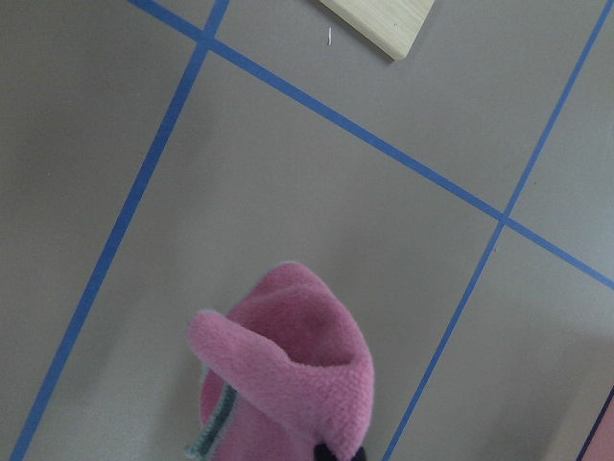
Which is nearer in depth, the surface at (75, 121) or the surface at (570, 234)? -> surface at (75, 121)
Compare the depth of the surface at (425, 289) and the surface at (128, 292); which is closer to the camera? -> surface at (128, 292)
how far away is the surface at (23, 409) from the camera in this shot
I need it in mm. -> 369
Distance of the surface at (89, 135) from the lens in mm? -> 344
